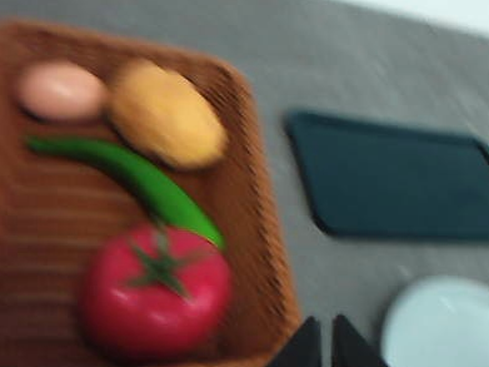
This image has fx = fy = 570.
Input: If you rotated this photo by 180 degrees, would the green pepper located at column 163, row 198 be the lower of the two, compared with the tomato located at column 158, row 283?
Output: yes
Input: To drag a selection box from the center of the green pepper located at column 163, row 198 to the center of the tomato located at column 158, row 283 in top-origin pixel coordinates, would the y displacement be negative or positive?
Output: positive
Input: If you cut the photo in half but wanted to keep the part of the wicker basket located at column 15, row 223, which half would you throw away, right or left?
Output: right
